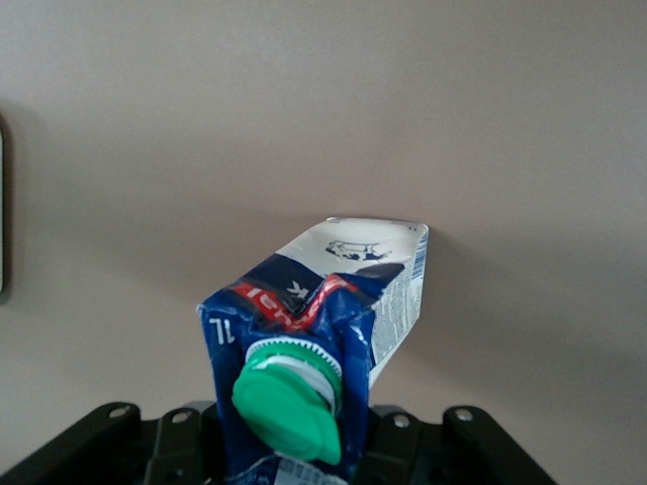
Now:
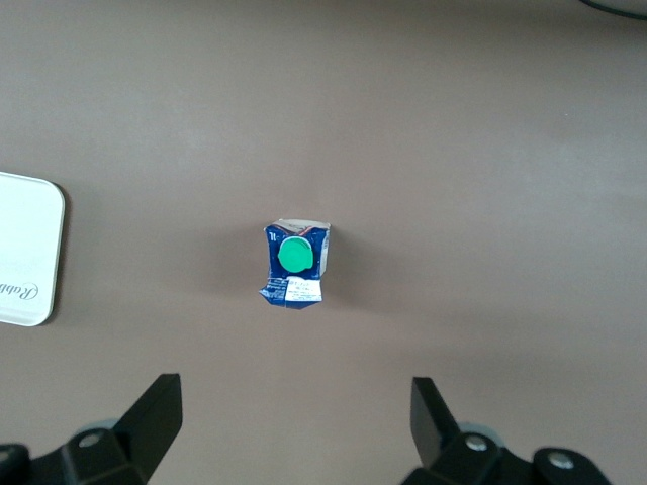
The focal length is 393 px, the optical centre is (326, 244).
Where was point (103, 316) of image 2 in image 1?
[62, 310]
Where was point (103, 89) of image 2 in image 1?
out of view
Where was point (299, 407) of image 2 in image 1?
out of view
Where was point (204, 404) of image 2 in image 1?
hidden
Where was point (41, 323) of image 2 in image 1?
out of view
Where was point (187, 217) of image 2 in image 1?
[170, 183]
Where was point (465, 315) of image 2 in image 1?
out of view
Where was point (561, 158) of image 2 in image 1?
out of view
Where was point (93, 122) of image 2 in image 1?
out of view
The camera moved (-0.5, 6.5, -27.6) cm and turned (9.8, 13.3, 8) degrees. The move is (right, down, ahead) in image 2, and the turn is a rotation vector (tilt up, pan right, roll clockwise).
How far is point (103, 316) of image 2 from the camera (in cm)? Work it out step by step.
Same point in image 1: (62, 310)
Lens distortion: small
Corrected for the turn = (62, 310) rotated by (-9.8, -13.3, -8) degrees = (-100, 461)
Disparity in x = -100 − 103 = -203 px
Pixels from centre = -100 − 326 = -426 px
Depth = (focal length × move right − pixels from centre × move ahead) / disparity = (393 × (-0.5) − (-426) × (-27.6)) / (-203) = (-196.5 − 11757.6) / (-203) = -11954.1 / (-203) = 58.9 cm
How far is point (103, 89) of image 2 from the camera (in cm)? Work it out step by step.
Same point in image 1: out of view, so can't triangulate
Depth ≈ 55.4 cm
